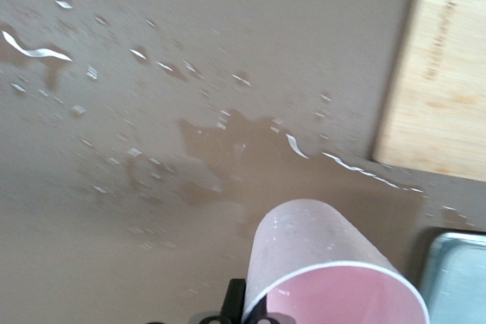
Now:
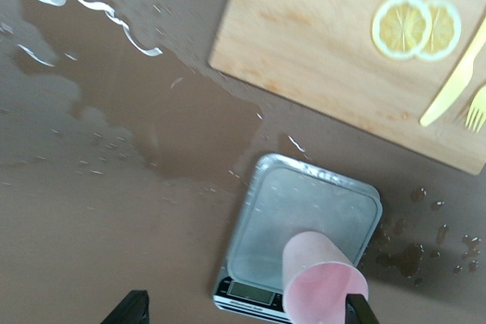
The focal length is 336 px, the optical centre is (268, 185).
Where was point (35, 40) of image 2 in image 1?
[201, 172]
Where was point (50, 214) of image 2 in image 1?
out of view
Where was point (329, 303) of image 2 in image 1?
out of view
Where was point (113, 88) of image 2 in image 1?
[280, 201]
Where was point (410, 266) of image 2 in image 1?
out of view
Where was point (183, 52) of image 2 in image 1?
[347, 152]
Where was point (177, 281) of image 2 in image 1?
out of view
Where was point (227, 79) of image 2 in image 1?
[391, 168]
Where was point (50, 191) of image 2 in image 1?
hidden
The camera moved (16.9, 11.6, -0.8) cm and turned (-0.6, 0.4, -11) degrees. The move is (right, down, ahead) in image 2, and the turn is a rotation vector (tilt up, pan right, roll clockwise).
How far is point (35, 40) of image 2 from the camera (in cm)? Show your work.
Same point in image 1: (201, 172)
Lens distortion: small
With the camera's turn undone = (201, 172) rotated by (0.6, -0.4, 11) degrees = (203, 156)
Disparity in x = 203 - 35 = 168 px
Pixels from centre = 203 - 268 = -65 px
Depth = (focal length * move right - pixels from centre * move ahead) / disparity = (336 * 16.9 - (-65) * (-0.8)) / 168 = (5678.4 - 52) / 168 = 5626.4 / 168 = 33.5 cm
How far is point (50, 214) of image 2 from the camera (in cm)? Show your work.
Same point in image 1: out of view, so can't triangulate
Estimated depth ≈ 38.1 cm
